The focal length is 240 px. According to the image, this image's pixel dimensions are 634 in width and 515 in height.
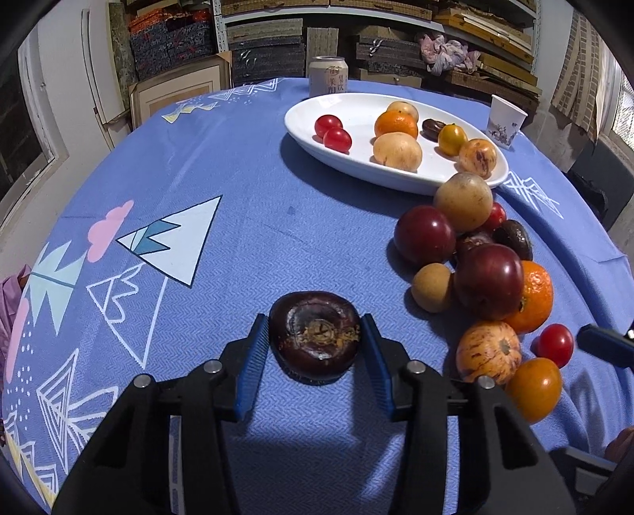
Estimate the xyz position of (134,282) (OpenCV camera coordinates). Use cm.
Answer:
(-13.3, 1.6, 14.5)

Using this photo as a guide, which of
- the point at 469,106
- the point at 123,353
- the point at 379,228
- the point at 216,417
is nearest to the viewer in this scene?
the point at 216,417

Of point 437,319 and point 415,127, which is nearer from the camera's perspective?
point 437,319

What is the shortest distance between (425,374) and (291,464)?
0.246 feet

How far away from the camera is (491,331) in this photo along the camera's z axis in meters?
0.09

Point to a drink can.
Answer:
(328,77)

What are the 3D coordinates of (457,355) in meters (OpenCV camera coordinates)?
(0.072, 0.047, 0.100)

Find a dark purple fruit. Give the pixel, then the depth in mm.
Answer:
(315, 340), 103 mm

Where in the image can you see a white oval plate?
[357, 158]

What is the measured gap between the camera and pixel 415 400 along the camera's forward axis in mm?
62

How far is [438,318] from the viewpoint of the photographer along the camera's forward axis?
0.13 m

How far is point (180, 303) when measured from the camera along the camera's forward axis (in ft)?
0.45

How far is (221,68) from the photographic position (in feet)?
2.85

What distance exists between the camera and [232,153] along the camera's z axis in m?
0.25

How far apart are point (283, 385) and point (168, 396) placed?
0.06 m

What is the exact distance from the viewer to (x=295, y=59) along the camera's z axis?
0.94m

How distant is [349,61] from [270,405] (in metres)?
1.48

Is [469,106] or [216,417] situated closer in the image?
[216,417]

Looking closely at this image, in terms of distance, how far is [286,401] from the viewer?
4.09 inches

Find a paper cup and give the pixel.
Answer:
(505, 121)

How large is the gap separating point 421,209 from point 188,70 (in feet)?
4.58
